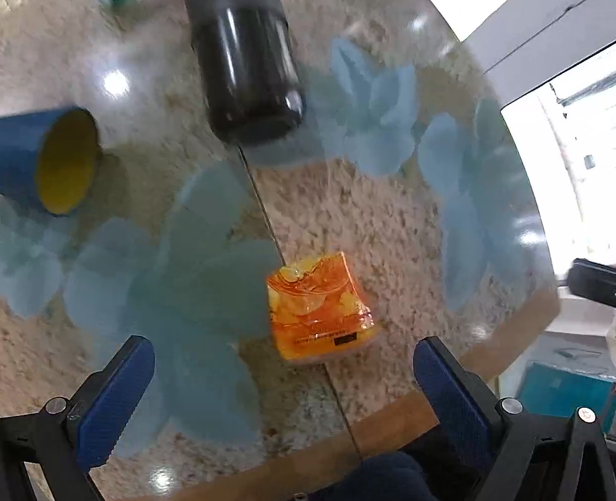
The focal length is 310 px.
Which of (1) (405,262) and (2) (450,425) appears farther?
(1) (405,262)

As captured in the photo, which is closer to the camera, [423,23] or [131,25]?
[131,25]

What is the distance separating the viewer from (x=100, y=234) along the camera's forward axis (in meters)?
0.190

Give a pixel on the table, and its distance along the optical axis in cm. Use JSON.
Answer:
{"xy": [397, 238], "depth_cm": 24.6}

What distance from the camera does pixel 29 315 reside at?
16.9 cm

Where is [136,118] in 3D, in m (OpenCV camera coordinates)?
(-0.132, -0.104, 0.201)

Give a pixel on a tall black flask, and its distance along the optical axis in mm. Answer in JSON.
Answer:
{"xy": [245, 49], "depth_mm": 160}

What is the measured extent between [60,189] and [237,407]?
202 mm

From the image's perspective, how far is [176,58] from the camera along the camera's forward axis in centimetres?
21.1

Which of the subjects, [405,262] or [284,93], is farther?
[405,262]

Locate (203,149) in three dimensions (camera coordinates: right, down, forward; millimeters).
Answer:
(-77, -75, 213)

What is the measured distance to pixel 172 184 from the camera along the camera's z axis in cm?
20.6

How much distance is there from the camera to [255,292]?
0.216m

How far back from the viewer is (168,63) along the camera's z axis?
0.209 metres

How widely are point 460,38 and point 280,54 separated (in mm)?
290

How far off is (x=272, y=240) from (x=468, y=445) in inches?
7.14

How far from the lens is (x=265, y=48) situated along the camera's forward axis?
0.163m

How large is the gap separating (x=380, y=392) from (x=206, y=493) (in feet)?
0.571

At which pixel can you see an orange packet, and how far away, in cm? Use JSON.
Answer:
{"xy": [321, 314], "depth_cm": 16.5}

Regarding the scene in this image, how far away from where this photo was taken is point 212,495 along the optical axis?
0.194m

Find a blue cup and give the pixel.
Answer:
(26, 156)
